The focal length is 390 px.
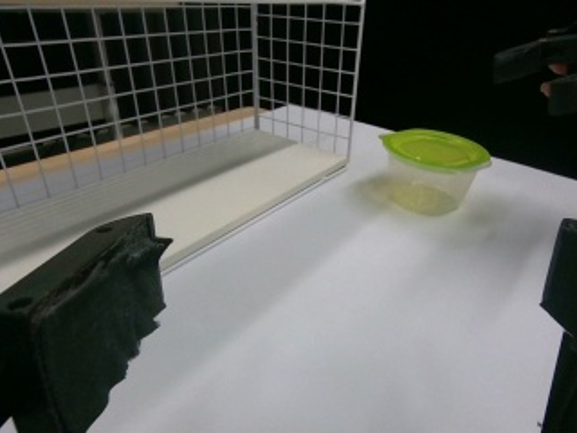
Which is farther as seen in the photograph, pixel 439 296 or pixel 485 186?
pixel 485 186

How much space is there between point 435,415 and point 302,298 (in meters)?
0.117

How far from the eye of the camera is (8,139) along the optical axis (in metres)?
0.436

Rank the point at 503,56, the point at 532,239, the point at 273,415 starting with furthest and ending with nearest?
the point at 532,239
the point at 503,56
the point at 273,415

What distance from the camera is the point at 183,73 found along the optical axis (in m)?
0.544

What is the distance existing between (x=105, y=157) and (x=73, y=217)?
147 mm

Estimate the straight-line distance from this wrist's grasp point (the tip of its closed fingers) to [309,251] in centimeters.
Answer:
22.9

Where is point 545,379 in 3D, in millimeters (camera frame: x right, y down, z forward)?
(159, 101, 230)

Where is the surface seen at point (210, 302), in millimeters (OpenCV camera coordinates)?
(-55, 61, 284)

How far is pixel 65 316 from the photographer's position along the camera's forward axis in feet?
0.192

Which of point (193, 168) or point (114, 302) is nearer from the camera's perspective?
point (114, 302)

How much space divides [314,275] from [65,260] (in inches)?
10.06

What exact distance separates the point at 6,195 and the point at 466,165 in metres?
0.445

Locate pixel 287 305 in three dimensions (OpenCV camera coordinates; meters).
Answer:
(0.000, 0.064, 0.283)

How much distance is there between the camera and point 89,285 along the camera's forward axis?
64mm

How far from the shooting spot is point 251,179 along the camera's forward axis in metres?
0.427

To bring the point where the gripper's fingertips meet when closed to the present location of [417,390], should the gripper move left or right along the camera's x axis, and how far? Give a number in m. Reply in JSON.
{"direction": "right", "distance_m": 0.058}

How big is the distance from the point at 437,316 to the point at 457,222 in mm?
145

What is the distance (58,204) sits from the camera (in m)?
0.367

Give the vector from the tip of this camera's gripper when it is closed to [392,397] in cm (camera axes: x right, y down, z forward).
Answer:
(4.2, 9.6, 10.7)

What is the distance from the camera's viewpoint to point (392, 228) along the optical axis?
14.80 inches

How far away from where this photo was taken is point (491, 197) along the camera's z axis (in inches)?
17.26

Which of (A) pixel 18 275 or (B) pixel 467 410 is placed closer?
(B) pixel 467 410

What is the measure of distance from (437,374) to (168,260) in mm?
208

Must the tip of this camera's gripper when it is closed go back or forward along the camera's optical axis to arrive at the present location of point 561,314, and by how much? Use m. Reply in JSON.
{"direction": "back", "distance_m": 0.030}

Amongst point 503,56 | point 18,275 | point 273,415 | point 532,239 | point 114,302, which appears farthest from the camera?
point 532,239

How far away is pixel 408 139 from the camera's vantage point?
0.412 meters
